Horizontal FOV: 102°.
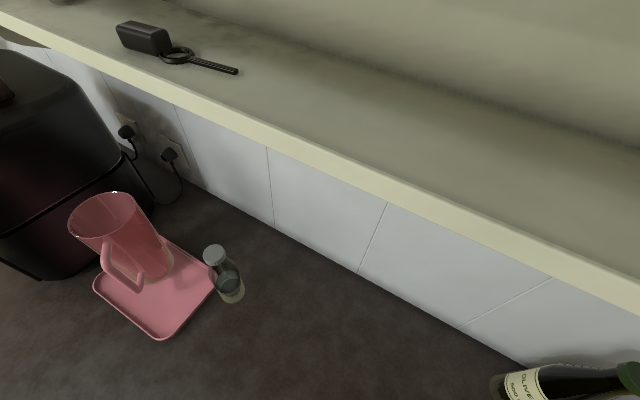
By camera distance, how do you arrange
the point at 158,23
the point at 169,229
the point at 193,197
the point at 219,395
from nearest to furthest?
the point at 158,23, the point at 219,395, the point at 169,229, the point at 193,197

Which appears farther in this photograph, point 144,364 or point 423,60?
point 144,364

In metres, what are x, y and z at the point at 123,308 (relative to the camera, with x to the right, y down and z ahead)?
(-0.424, 0.234, 0.565)

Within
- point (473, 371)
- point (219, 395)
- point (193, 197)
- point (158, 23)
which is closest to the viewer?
point (158, 23)

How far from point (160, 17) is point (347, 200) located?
379 mm

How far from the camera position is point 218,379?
501 mm

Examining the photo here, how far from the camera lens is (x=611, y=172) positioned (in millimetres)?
202

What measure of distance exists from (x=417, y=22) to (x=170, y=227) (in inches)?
28.08

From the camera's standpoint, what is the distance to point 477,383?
0.528m

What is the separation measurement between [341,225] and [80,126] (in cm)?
52.5

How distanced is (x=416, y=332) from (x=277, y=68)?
1.934ft

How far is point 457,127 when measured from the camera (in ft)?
0.740

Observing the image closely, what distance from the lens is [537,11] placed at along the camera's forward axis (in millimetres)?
202

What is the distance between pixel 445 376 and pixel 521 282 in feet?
0.881

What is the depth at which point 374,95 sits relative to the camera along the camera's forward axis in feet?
0.819

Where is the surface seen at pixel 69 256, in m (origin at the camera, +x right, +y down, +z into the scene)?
(-0.538, 0.121, 0.562)

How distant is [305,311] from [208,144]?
443 millimetres

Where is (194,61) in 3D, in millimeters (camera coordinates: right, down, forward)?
(-124, -137, 258)

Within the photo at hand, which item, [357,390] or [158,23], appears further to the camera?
[357,390]

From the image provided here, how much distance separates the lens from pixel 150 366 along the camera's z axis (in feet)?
1.660

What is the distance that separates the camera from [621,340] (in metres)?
0.384

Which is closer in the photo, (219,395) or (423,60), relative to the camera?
(423,60)

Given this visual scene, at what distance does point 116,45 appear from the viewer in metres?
0.276
